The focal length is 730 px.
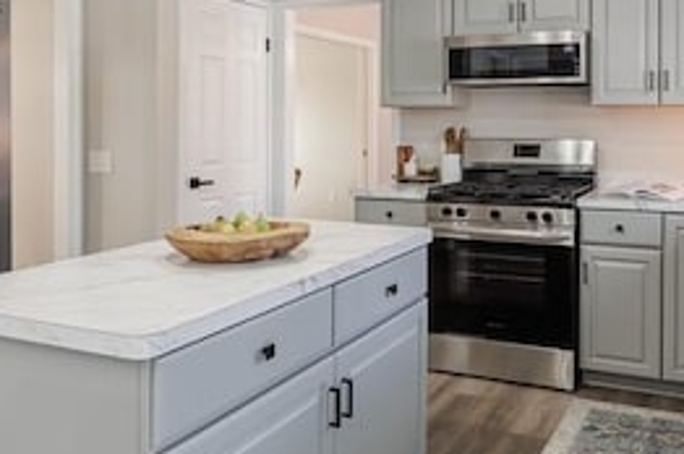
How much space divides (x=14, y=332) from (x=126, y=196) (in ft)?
8.59

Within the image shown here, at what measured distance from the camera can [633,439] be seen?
289 cm

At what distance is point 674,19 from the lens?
3.28 meters

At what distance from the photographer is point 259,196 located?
4.66m

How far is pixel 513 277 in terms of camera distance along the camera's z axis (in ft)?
11.4

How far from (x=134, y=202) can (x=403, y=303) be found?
220 centimetres

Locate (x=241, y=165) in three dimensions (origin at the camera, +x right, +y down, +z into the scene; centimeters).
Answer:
(-57, -39, 447)

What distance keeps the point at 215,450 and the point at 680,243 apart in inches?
95.3

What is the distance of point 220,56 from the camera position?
4.24m

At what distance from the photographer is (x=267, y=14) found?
4618mm

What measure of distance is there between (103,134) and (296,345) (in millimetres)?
2701

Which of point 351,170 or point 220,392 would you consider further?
point 351,170

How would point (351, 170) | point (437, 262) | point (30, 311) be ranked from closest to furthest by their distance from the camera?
point (30, 311) < point (437, 262) < point (351, 170)

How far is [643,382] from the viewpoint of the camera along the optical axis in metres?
3.36

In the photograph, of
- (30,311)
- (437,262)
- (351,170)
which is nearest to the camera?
(30,311)

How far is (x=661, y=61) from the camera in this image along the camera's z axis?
131 inches

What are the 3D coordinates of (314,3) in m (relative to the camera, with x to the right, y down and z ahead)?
(-0.16, -1.44, 4.55)

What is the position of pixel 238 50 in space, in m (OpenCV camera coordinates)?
(-0.60, -1.08, 4.39)

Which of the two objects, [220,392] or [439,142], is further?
[439,142]

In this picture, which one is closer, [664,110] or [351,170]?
[664,110]

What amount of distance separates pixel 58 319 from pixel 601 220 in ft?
8.34

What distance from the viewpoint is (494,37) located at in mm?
3645

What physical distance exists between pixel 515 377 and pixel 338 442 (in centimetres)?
182
